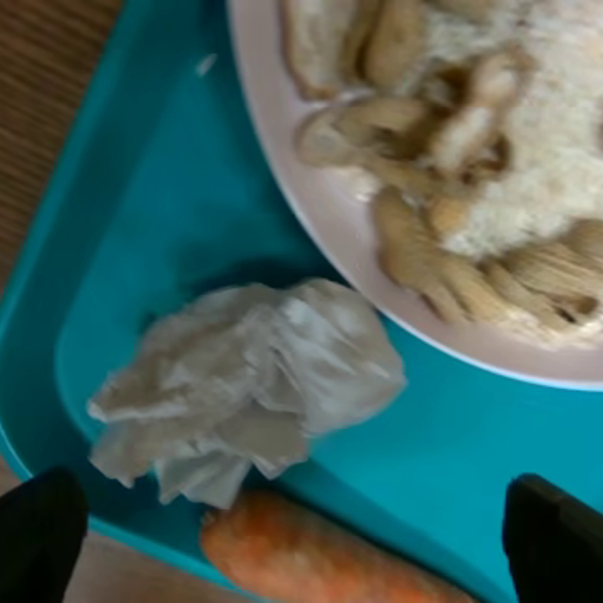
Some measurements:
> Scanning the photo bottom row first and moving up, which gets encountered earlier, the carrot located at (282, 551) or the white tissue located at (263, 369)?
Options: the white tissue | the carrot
the carrot
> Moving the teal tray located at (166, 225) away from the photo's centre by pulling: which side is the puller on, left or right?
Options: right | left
left
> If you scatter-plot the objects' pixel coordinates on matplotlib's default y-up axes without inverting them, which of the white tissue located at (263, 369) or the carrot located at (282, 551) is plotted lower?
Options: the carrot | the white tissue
the white tissue
